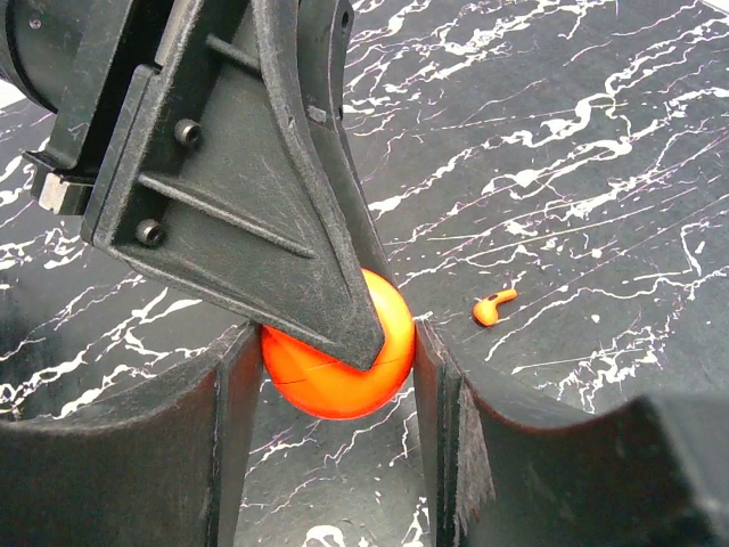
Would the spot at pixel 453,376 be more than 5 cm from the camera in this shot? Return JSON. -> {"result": true}
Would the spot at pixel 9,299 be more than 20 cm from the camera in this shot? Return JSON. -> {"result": true}
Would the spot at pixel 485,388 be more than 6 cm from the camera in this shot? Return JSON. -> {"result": true}
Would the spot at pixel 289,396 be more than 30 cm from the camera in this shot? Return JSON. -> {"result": false}
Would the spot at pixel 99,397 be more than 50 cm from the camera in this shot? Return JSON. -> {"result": false}
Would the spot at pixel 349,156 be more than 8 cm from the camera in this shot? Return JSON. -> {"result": true}
